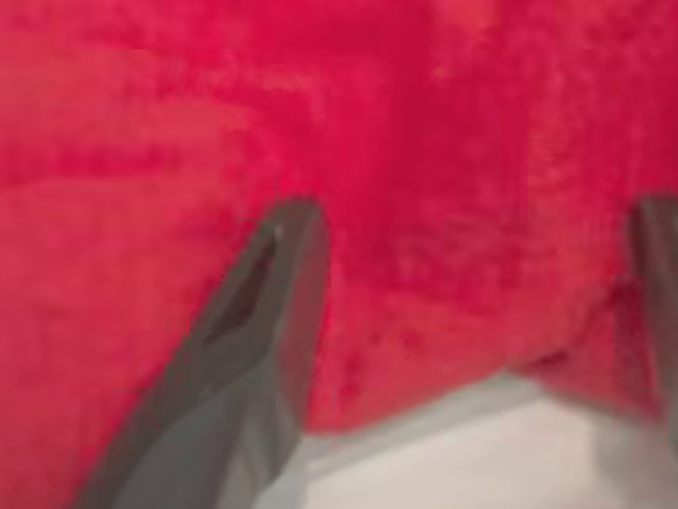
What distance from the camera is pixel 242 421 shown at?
8.0 centimetres

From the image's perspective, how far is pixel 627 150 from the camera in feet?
0.336

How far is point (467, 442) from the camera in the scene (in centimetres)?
11.3

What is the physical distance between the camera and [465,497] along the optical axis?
11.1 centimetres

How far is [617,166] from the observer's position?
0.337ft
